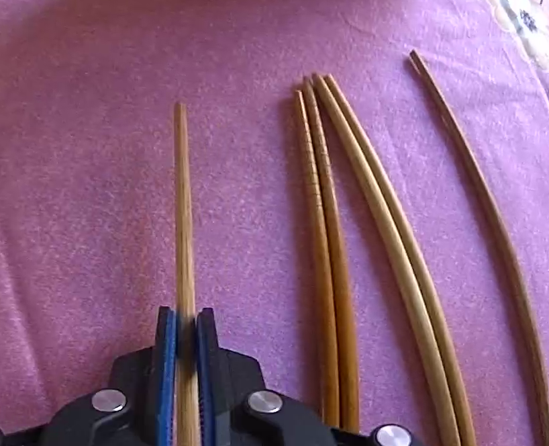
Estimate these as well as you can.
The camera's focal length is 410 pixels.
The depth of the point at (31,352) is 12.1 cm.
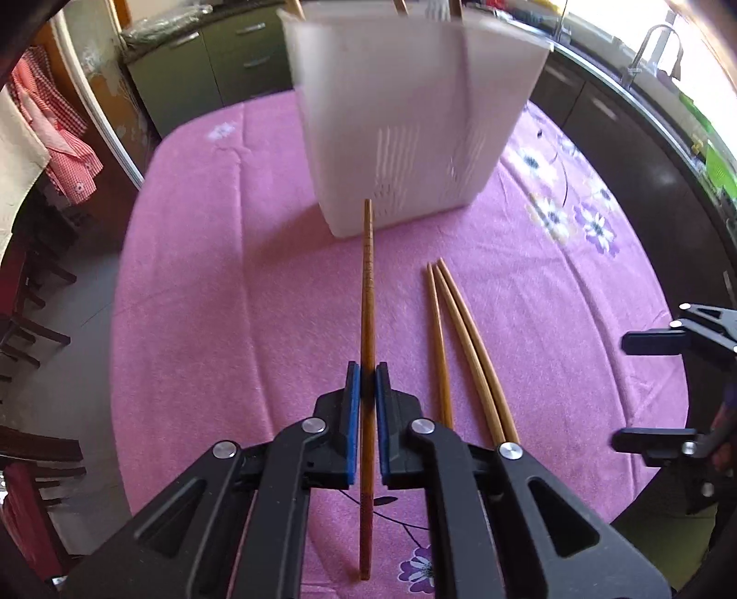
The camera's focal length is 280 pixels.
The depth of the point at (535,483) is 5.3 cm.
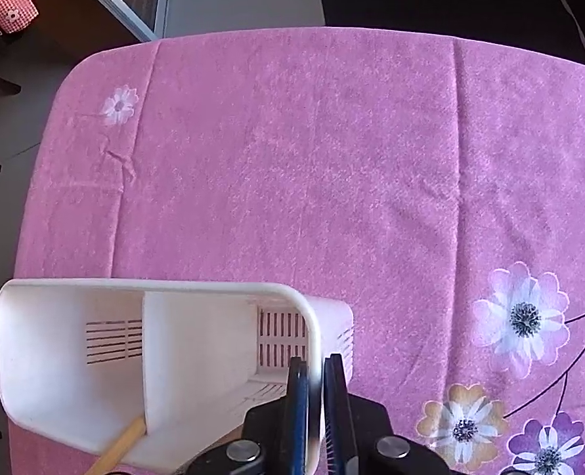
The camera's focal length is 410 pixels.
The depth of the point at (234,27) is 118.9 cm.
